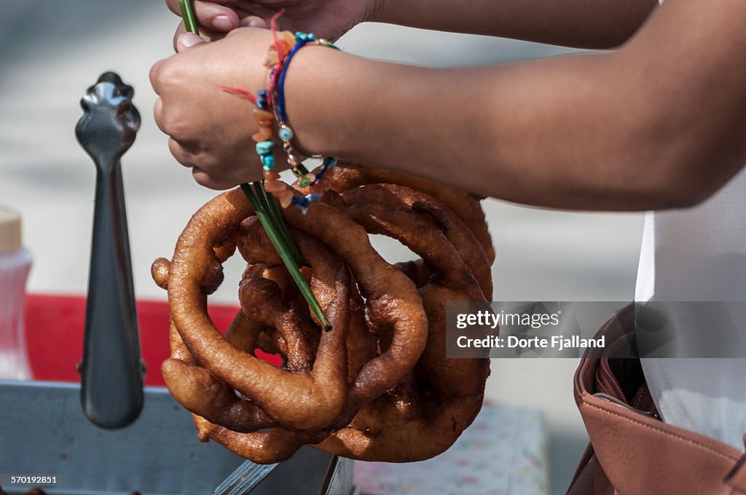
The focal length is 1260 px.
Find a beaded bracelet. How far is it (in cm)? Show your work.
Position in the image: (285, 131)
Endpoints: (273, 30), (296, 206)
Size in the image = √((296 - 273)² + (206 - 30)²) = 177 px
Physical size ≈ 9.0 cm
Depth = focal length · physical size / size in the image = 1260 · 9.0 / 177 = 64.1 cm
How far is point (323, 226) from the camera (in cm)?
69.5
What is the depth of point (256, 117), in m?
0.638
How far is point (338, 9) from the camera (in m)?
0.831
